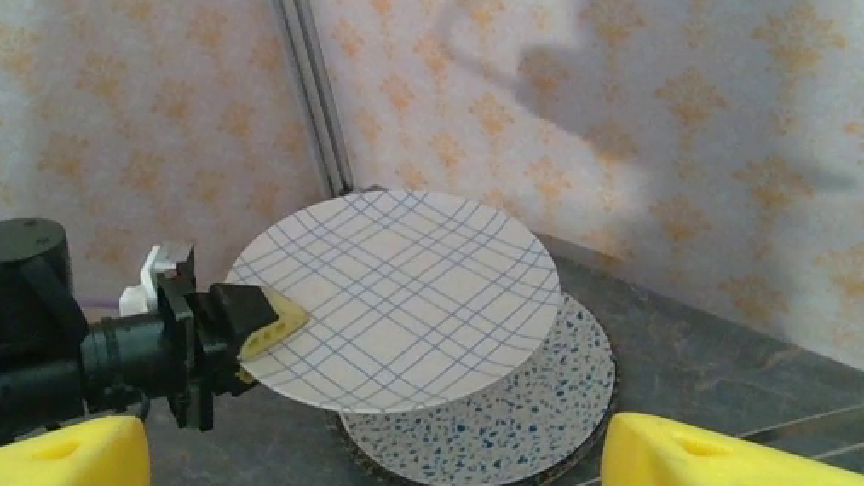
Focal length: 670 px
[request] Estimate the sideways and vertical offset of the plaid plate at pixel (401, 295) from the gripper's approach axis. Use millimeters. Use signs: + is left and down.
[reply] -20, 213
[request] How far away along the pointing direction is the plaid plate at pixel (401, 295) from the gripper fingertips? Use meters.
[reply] 0.347
